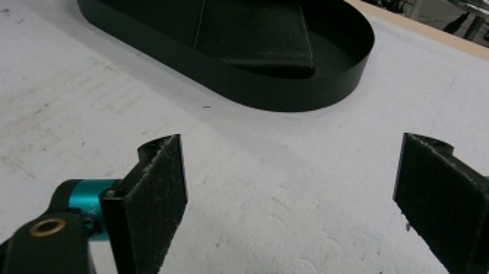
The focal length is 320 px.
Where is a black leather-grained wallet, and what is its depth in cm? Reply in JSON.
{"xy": [251, 29], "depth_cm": 27.4}
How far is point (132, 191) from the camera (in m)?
0.075
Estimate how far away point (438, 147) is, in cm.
9.7
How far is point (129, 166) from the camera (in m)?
0.192
